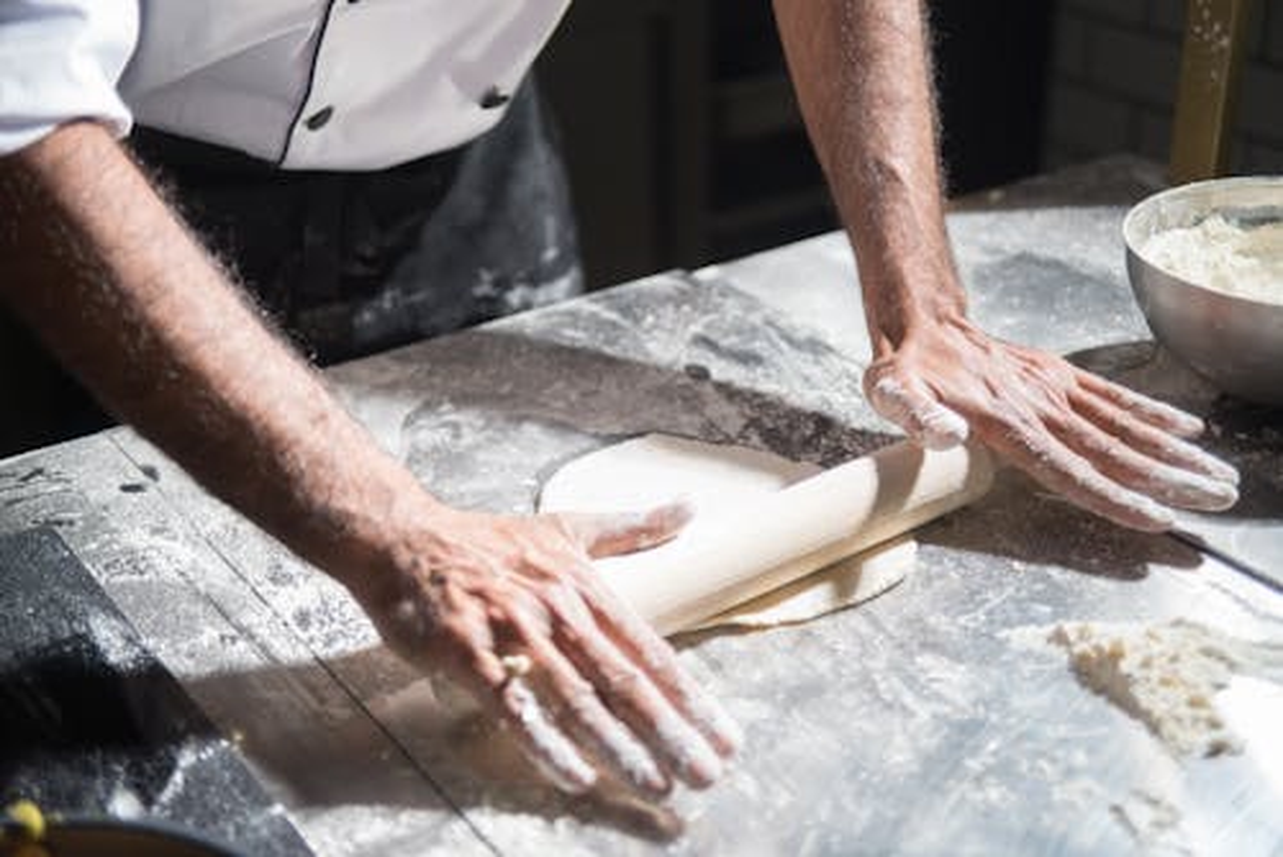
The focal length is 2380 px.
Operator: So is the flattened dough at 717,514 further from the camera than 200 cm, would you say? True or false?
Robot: false
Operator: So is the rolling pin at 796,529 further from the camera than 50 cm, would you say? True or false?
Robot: true
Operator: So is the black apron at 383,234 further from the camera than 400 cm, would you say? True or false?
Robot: false
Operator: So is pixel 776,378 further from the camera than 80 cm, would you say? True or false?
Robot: true
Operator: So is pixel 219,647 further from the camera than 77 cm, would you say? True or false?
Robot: true
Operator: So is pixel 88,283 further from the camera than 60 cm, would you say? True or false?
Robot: true
